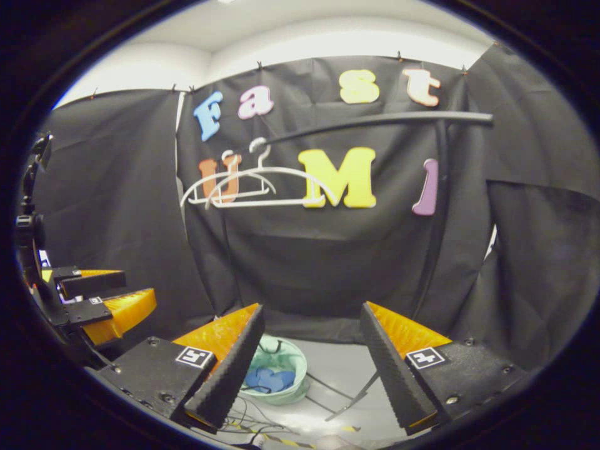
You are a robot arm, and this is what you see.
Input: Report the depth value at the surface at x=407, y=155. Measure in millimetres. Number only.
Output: 751
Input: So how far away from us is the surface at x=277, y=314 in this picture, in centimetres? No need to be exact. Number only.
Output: 115
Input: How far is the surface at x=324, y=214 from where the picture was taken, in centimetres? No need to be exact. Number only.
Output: 93
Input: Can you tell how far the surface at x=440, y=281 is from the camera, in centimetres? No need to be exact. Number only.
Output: 81
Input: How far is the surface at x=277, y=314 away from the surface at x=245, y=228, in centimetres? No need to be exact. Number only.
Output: 65
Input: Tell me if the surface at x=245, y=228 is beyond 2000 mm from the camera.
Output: No.
